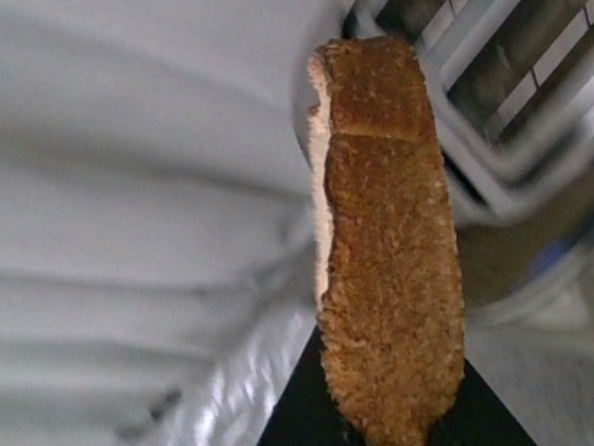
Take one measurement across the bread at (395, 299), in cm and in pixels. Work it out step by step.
True size ≈ 1.6 cm
Opposite edges: (317, 303), (460, 296)
Apparent size = √((460 - 317)² + (303 - 296)²) = 143 px
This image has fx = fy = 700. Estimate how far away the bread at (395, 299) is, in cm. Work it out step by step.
Distance from the camera = focal length × true size / apparent size = 700 × 1.6 / 143 = 7.8 cm
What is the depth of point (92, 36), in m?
0.36
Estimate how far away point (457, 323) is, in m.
0.08
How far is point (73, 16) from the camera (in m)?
0.34
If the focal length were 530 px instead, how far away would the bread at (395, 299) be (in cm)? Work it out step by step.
Distance from the camera = focal length × true size / apparent size = 530 × 1.6 / 143 = 5.9 cm
